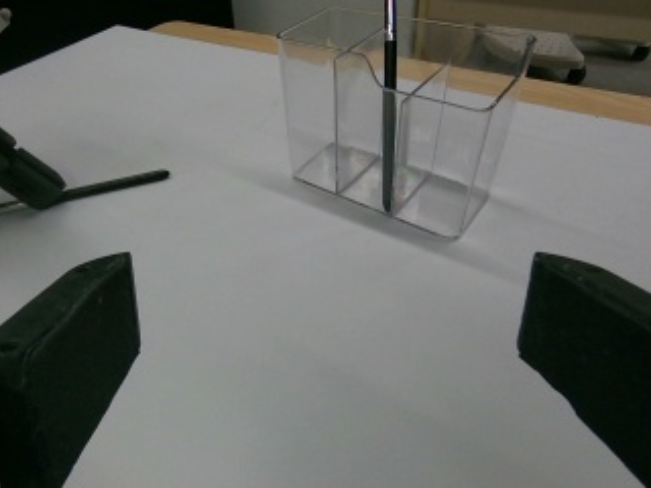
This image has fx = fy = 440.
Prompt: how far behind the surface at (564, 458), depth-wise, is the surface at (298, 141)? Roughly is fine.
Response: 11 cm

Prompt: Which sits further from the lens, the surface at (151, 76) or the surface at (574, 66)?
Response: the surface at (574, 66)

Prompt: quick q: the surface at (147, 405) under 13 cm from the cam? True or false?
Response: false

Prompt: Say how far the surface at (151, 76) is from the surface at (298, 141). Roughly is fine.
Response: 27 cm

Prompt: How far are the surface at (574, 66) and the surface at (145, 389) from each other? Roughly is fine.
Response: 190 cm

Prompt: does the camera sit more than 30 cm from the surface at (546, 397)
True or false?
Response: false

